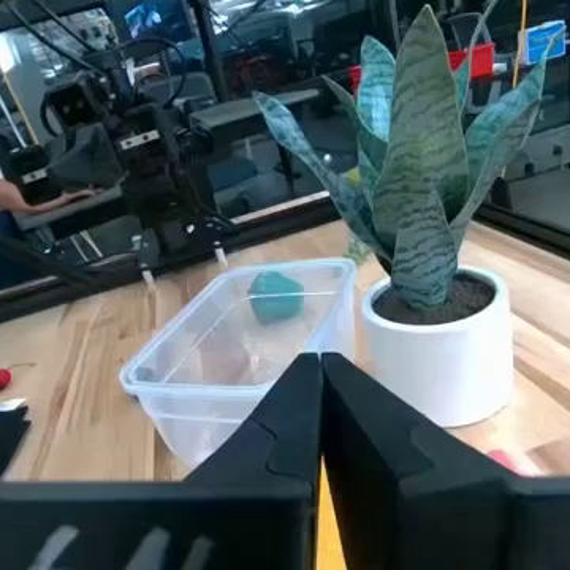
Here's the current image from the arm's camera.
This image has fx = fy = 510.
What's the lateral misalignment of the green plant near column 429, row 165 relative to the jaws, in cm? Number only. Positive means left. -7
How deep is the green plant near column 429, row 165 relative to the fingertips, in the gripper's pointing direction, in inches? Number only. 7
